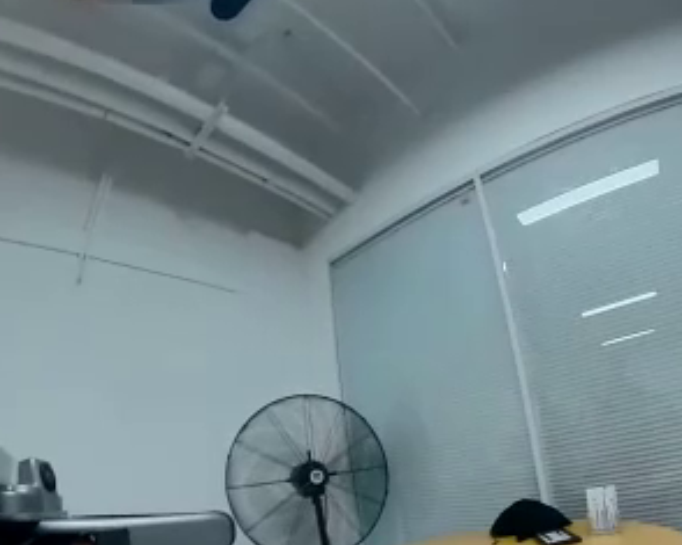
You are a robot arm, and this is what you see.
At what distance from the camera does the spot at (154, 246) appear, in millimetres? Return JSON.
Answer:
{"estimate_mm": 1931}
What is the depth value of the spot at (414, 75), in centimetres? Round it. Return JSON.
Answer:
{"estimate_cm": 240}
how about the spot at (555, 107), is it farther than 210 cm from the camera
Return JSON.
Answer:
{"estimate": false}
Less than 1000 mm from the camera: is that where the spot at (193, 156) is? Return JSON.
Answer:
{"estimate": false}
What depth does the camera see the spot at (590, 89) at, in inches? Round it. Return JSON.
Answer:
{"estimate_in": 56}
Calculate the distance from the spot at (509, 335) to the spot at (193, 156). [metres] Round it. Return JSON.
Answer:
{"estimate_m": 1.80}
